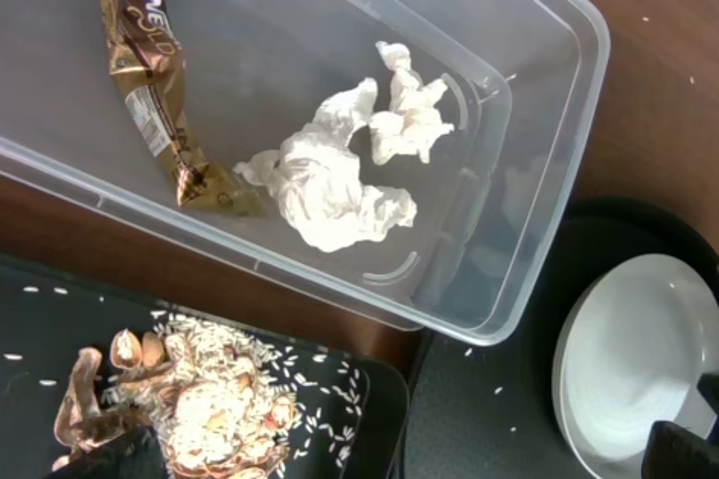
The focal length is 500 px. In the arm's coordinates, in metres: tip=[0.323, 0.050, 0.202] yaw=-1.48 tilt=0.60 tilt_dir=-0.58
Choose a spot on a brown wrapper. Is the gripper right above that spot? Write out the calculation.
Brown wrapper: at (148, 70)
Spot straight below the gripper: (265, 333)
Error right in the image ≈ -0.059 m
Error up in the image ≈ 0.130 m
Image right, in the arm's axes = (cos(yaw), sin(yaw)) = (cos(-1.48), sin(-1.48)) = (0.091, -0.996)
Image up, in the arm's axes = (-sin(yaw), cos(yaw)) = (0.996, 0.091)
Move = error right · image right + error up · image up = -0.059 · (0.091, -0.996) + 0.130 · (0.996, 0.091) = (0.124, 0.071) m
Goal = tip + move = (0.323, 0.050) + (0.124, 0.071) = (0.447, 0.121) m
Distance to move = √(0.124² + 0.071²) = 0.143 m
Lined up (within 0.02 m)? 0.143 ≥ 0.02, so no
